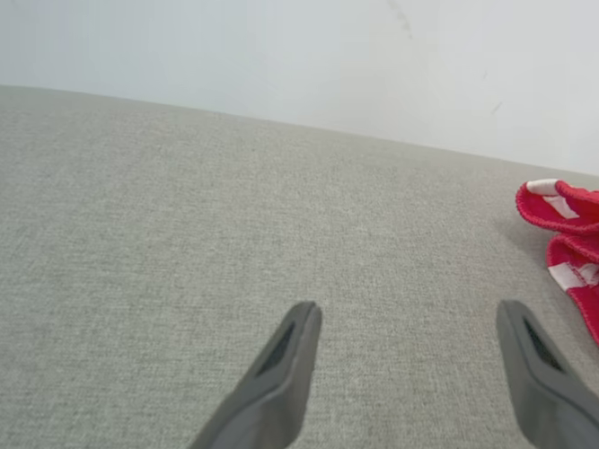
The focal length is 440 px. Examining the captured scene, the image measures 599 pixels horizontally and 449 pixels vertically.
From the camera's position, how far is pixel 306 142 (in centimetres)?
36.1

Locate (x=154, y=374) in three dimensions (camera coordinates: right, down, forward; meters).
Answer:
(-0.052, 0.054, 0.171)

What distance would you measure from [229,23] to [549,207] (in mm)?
436

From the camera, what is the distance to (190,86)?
22.96 inches

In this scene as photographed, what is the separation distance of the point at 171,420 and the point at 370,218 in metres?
0.152

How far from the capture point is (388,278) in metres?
0.219

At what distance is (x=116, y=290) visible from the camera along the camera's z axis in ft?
0.667

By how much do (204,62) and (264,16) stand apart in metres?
0.091

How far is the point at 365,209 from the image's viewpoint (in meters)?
0.272

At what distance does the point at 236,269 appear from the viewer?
217 mm

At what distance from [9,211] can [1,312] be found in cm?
7.2

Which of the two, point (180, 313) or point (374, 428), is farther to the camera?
point (180, 313)

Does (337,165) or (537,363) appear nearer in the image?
(537,363)

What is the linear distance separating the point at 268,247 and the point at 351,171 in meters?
0.110

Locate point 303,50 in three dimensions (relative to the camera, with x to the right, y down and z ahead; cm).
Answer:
(0.6, -20.7, 55.0)

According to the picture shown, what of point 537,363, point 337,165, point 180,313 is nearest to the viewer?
point 537,363

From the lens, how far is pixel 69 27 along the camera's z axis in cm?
55.9

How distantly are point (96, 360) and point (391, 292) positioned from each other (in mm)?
123

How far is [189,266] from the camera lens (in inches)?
8.57

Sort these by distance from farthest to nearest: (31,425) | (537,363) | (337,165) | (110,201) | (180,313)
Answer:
(337,165) → (110,201) → (180,313) → (31,425) → (537,363)

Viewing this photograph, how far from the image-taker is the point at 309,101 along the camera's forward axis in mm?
582

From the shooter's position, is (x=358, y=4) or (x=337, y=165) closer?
(x=337, y=165)

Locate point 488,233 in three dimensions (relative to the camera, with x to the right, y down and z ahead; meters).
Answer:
(0.117, 0.005, 0.264)
